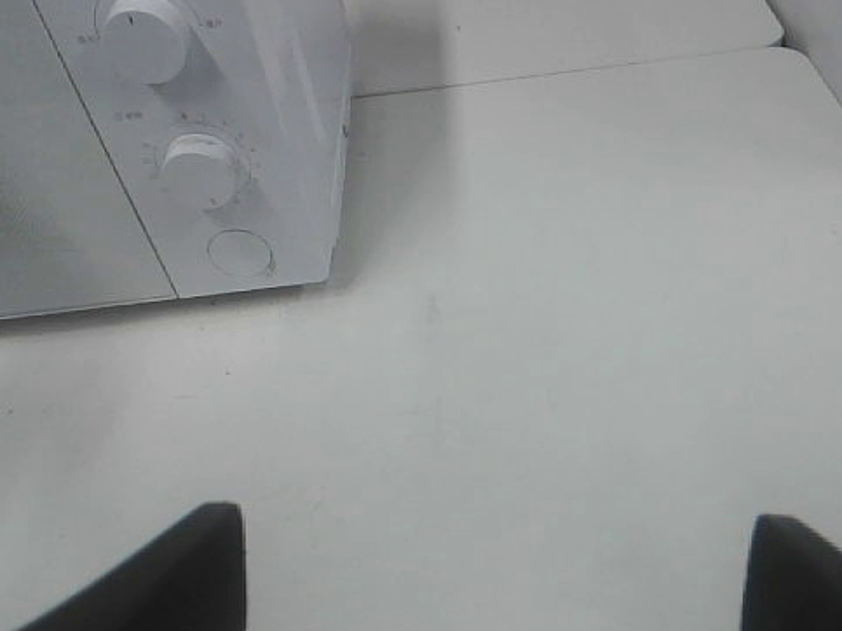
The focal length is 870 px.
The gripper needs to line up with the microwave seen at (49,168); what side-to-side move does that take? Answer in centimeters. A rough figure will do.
My estimate is 22 cm to the left.
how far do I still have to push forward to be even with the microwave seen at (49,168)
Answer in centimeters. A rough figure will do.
About 36 cm.
